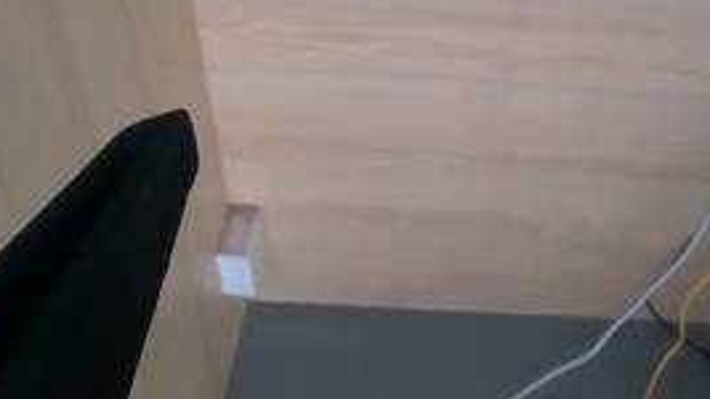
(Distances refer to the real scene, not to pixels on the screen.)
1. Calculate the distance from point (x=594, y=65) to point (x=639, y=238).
30.2 centimeters.
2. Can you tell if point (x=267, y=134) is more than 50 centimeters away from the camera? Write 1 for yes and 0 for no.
1
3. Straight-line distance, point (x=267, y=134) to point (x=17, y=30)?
50.5 centimeters.
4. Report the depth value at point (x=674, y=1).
86.0 centimeters.
